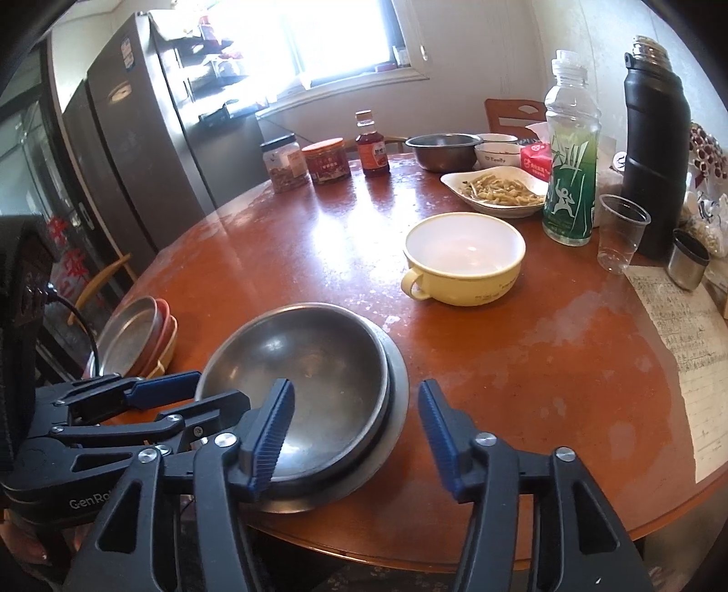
delta depth the spot at pixel <362, 185> vs the yellow bowl @ <464, 260>? Around 271mm.
What's the distance to the spot at pixel <402, 93> from the camera position? Around 1053mm.
What depth would a depth sensor at the camera report for the spot at pixel <413, 134>? Around 1192mm.
How far from the camera would you say the spot at pixel <507, 426> is? Around 153mm.
How far away from the viewer does the spot at pixel <250, 83> sit? Around 1037mm.
Give the depth of the spot at pixel <240, 191> relative to the camera. Around 1151mm.
What's the distance between the spot at pixel <240, 191> and the yellow bowl @ <464, 260>? Around 1220mm.
